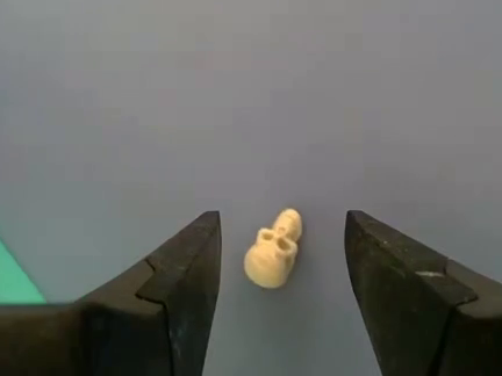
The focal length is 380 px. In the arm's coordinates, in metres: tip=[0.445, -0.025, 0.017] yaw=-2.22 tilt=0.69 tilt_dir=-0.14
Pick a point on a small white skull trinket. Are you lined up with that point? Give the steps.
Small white skull trinket: at (274, 252)
Where the gripper would land if lowered straight down: (296, 234)
Offset right in the image ~ -0.006 m
Offset up in the image ~ -0.006 m
Image right, in the arm's axes = (cos(yaw), sin(yaw)) = (cos(-2.22), sin(-2.22)) = (-0.605, -0.797)
Image up, in the arm's axes = (-sin(yaw), cos(yaw)) = (0.797, -0.605)
Move = offset right * image right + offset up * image up = -0.006 * (-0.605, -0.797) + (-0.006) * (0.797, -0.605) = (-0.001, 0.008) m
New position = tip + move = (0.445, -0.025) + (-0.001, 0.008) = (0.444, -0.017) m
Distance to move = sqrt((-0.001)**2 + 0.008**2) = 0.008 m
Lined up (within 0.02 m)? 0.008 < 0.02, so yes
